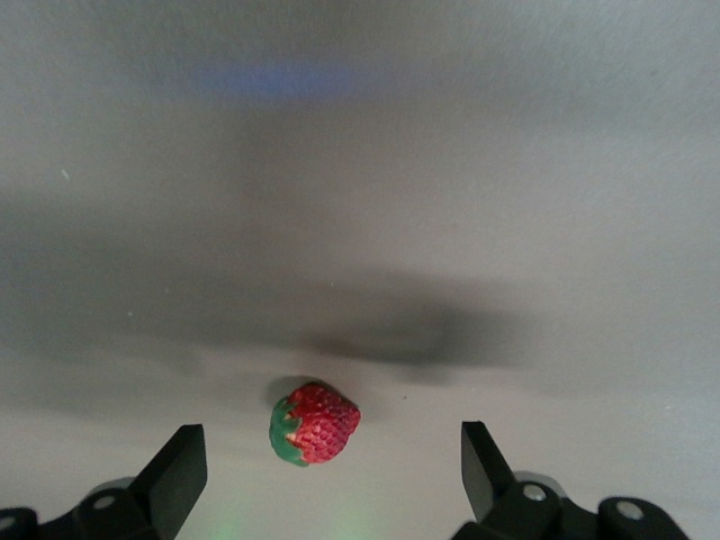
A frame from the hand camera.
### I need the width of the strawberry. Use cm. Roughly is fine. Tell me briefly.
Roughly 3 cm.

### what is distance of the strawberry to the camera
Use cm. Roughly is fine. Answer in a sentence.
The camera is 18 cm from the strawberry.

